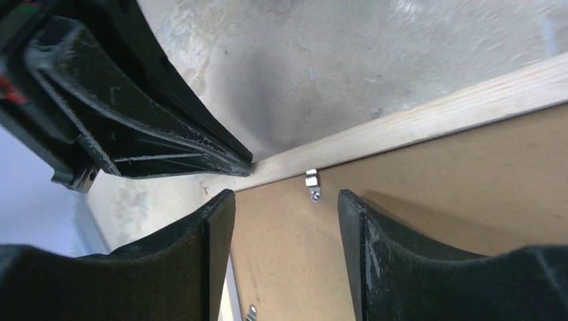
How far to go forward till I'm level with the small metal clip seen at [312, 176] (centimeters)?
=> 2.1 cm.
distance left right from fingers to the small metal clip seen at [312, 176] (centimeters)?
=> 1.5 cm right.
